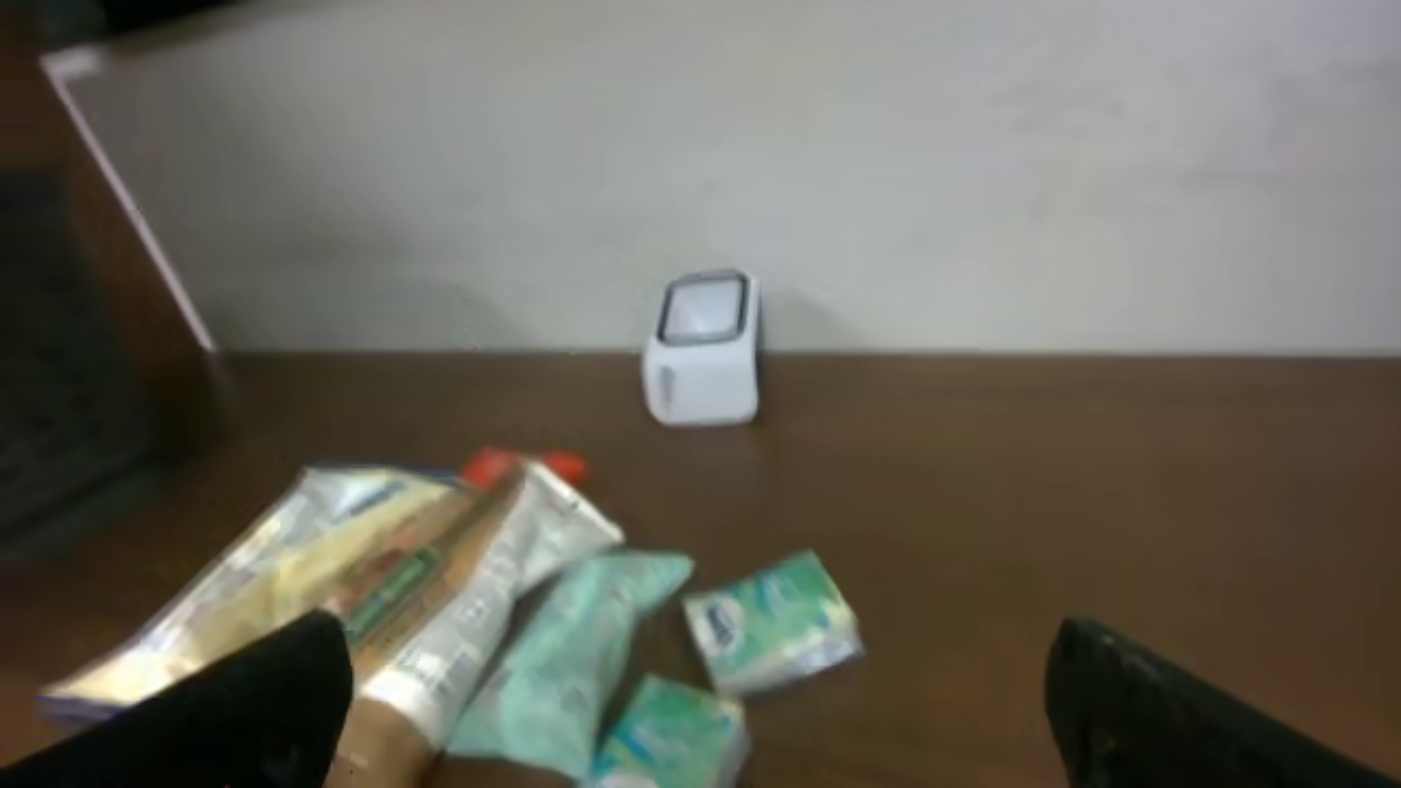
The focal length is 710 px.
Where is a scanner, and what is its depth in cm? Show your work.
Position in the image: (701, 346)
Edge pixels: (644, 349), (756, 349)
Apparent size = 756 - 644 = 112 px
True size ≈ 9.1 cm
Depth = focal length · true size / apparent size = 710 · 9.1 / 112 = 57.7 cm
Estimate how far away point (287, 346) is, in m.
0.950
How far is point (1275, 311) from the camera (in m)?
0.520
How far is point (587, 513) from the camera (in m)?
0.467
